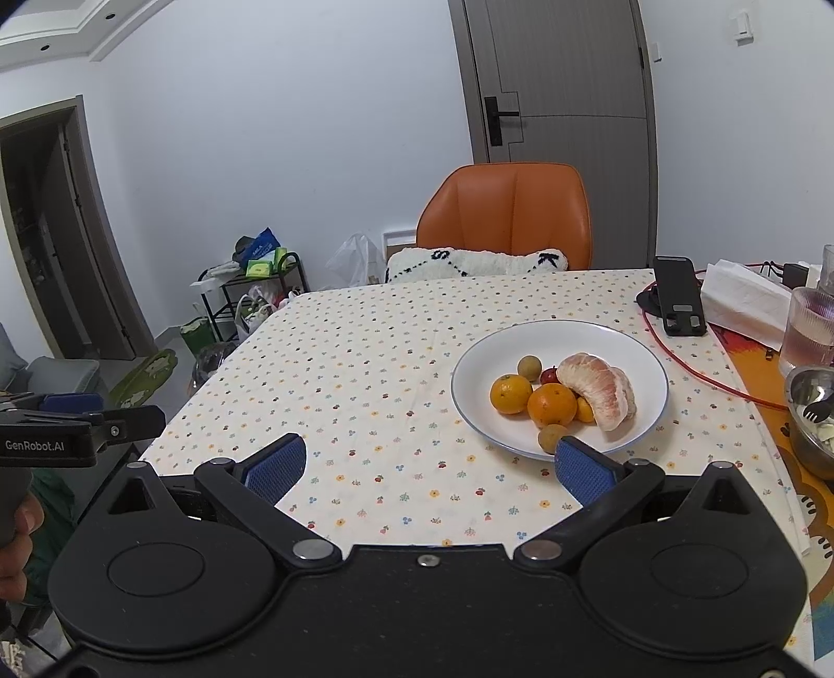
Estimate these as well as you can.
Query: Turning the photo upside down by flipping it top to bottom, on which side would the black phone appear, right or left?
Result: Right.
Query: Camera's view: is rightward or leftward the way to push the black phone so it ends up touching the small yellow fruit near (511, 391)?
Result: Leftward.
